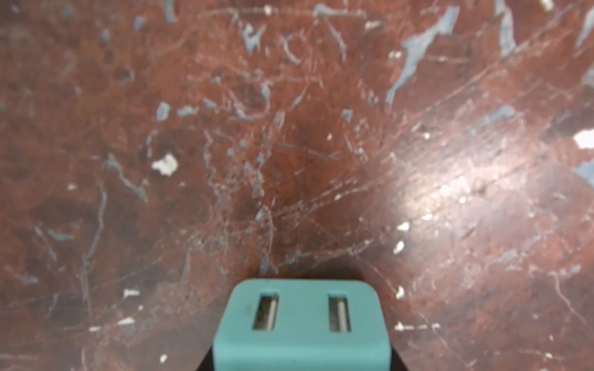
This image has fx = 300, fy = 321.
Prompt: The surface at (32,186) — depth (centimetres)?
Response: About 8.5 centimetres.

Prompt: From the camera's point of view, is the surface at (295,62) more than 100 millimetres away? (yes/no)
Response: no

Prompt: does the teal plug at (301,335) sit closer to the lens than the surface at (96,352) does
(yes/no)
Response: yes

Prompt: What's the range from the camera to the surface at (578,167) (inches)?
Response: 2.8 inches from the camera.

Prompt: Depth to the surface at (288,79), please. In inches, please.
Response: 2.8 inches, roughly.

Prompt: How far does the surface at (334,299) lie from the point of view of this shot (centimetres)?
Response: 8.0 centimetres or so.

